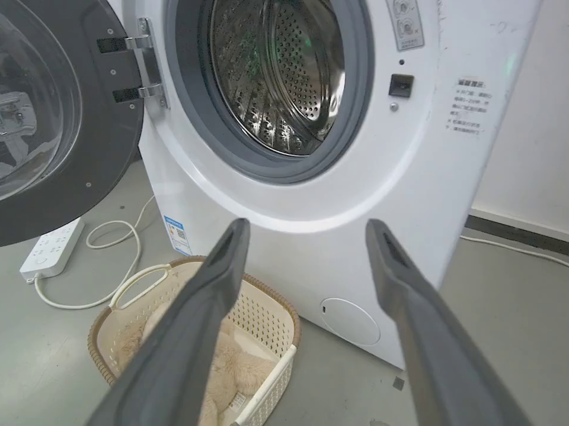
Which sits closer to the camera, the point at (x=144, y=119) or the point at (x=133, y=192), in this frame?
Answer: The point at (x=144, y=119).
the power strip located at (x=51, y=248) further from lens than the washing machine door located at (x=99, y=148)
Write 1 for yes and 0 for no.
Answer: 1
how about the point at (x=217, y=384), is it farther than 100 cm from the camera
Write 1 for yes and 0 for no.
Answer: 0
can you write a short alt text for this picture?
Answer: a gripper reaches toward a basket on the floor in front of an open white washing machine.
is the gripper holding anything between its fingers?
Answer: no, they're apart and empty
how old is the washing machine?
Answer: i can't tell the washing machine's age from a photo.
Determine whether the point at (x=307, y=381) or the point at (x=33, y=295) is closer to the camera.
Answer: The point at (x=307, y=381).
